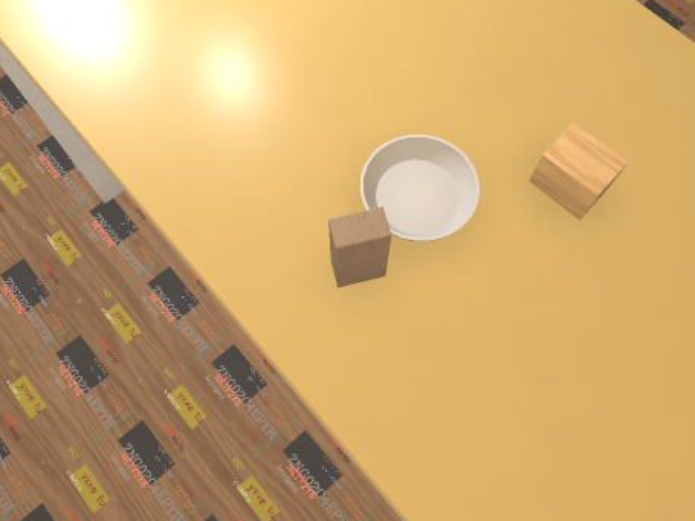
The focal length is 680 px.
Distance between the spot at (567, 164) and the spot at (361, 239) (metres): 0.204
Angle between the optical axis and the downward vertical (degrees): 21
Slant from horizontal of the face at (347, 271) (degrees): 90
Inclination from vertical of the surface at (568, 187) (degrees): 0
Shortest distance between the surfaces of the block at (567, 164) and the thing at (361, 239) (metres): 0.158
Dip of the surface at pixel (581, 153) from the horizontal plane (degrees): 0
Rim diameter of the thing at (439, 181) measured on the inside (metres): 0.101
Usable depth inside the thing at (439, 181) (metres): 0.021
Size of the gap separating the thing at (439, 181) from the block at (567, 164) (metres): 0.053
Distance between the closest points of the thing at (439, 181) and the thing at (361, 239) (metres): 0.012
